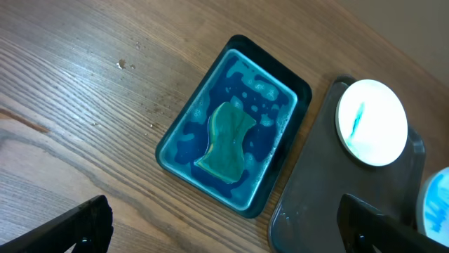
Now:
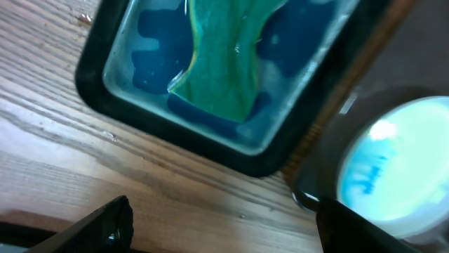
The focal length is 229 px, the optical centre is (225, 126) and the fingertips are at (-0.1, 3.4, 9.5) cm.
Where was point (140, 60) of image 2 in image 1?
[181, 145]
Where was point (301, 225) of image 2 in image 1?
out of view
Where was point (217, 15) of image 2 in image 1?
[225, 126]
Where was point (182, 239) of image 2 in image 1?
out of view
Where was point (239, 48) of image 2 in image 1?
[235, 143]
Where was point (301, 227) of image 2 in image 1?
out of view
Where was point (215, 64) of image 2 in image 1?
[224, 149]
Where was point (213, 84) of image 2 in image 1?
[224, 158]
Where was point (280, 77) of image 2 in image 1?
[254, 162]
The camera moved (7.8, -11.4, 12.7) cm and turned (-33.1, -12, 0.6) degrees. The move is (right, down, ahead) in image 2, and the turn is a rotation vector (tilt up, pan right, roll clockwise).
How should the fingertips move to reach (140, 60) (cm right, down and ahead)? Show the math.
Same point in image 1: (181, 145)
Lens distortion: small
Corrected for the turn = (181, 145) rotated by (33.1, 12, -0.6) degrees = (228, 3)
Shift in x = 228 - 140 = 88 px
Pixels from centre = 228 - 225 = 3 px
Depth = (focal length × move right - pixels from centre × move ahead) / shift = (229 × 7.8 - 3 × 12.7) / 88 = (1786.2 - 38.1) / 88 = 1748.1 / 88 = 19.9 cm
Right of the camera = (x - centre x) × depth / focal length = (140 - 225) × 19.9 / 229 = -7.4 cm
Down from the camera = (y - centre y) × depth / focal length = (60 - 126) × 19.9 / 229 = -5.7 cm
Offset = (right, down, depth) - fingertips = (-7.4, -5.7, 19.9) - (-0.1, 3.4, 9.5) = (-7.3, -9.1, 10.4) cm
Would closing now pinch that exact spot? no
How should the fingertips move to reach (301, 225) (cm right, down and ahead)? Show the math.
Same point in image 1: out of view, so can't triangulate
Estimated depth ≈ 29.5 cm
Right of the camera = (x - centre x) × depth / focal length = (301 - 225) × 29.5 / 229 = 9.8 cm
Down from the camera = (y - centre y) × depth / focal length = (225 - 126) × 29.5 / 229 = 12.8 cm
Offset = (right, down, depth) - fingertips = (9.8, 12.8, 29.5) - (-0.1, 3.4, 9.5) = (9.9, 9.4, 20.0) cm
Would closing now pinch that exact spot? no
